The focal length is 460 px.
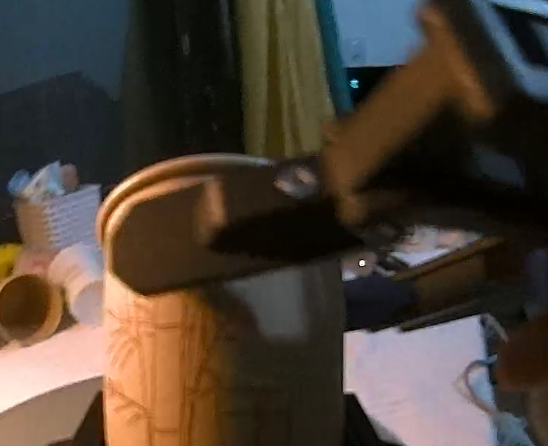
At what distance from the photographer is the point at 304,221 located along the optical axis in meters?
0.07

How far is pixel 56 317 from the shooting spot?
1.340ft

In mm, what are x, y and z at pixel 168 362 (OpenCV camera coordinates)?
(-20, 27, 82)

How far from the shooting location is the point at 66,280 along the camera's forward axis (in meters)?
0.42

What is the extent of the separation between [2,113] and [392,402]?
775mm

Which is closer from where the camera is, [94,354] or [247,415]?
[247,415]

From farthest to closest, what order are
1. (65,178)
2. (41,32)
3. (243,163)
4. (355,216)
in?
(41,32) > (65,178) > (243,163) > (355,216)

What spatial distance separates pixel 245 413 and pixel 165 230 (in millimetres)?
37

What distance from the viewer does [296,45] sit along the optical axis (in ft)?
4.09

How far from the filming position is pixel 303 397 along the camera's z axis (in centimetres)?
8.3

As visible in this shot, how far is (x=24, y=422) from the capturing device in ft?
0.84

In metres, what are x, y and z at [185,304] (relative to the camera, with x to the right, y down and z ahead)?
(-0.017, 0.016, 0.087)

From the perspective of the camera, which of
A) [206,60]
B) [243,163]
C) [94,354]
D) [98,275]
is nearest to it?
[243,163]

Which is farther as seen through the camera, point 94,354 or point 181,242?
point 94,354

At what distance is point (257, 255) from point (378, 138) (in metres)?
0.03

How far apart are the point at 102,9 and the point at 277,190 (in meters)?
1.23

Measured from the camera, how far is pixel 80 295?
40.3 cm

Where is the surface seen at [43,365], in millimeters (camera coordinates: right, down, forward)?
(-201, 120, 344)

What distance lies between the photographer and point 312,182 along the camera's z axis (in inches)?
2.71

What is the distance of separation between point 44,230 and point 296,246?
0.55m

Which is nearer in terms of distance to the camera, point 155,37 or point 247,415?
point 247,415

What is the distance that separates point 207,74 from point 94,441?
121.7 cm

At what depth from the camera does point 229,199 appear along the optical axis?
7.2 cm
